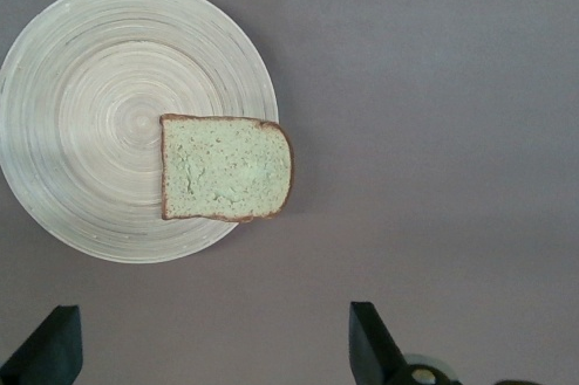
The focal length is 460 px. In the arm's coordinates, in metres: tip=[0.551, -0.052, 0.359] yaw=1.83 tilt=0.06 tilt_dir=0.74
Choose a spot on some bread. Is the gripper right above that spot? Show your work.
Bread: at (225, 164)
Going straight down, the gripper lands at: (227, 158)
Gap right in the image: about -0.003 m
Gap up in the image: about -0.007 m
Image right, in the arm's axes = (cos(yaw), sin(yaw)) = (cos(1.83), sin(1.83)) = (-0.256, 0.967)
Image up, in the arm's axes = (-sin(yaw), cos(yaw)) = (-0.967, -0.256)
Move = gap right * image right + gap up * image up = -0.003 * (-0.256, 0.967) + (-0.007) * (-0.967, -0.256) = (0.008, -0.001) m
Goal = tip + move = (0.551, -0.052) + (0.008, -0.001) = (0.559, -0.053) m
Distance to move = sqrt(0.008^2 + (-0.001)^2) = 0.008 m
Lined up (within 0.02 m)? 0.008 < 0.02, so yes
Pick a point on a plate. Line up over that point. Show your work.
Plate: at (121, 54)
Going straight down, the gripper lands at: (227, 158)
Gap right in the image: about -0.113 m
Gap up in the image: about 0.111 m
Image right, in the arm's axes = (cos(yaw), sin(yaw)) = (cos(1.83), sin(1.83)) = (-0.256, 0.967)
Image up, in the arm's axes = (-sin(yaw), cos(yaw)) = (-0.967, -0.256)
Move = gap right * image right + gap up * image up = -0.113 * (-0.256, 0.967) + 0.111 * (-0.967, -0.256) = (-0.078, -0.138) m
Goal = tip + move = (0.551, -0.052) + (-0.078, -0.138) = (0.473, -0.190) m
Distance to move = sqrt((-0.078)^2 + (-0.138)^2) = 0.159 m
Lined up before the move (within 0.02 m)? 0.159 >= 0.02, so no
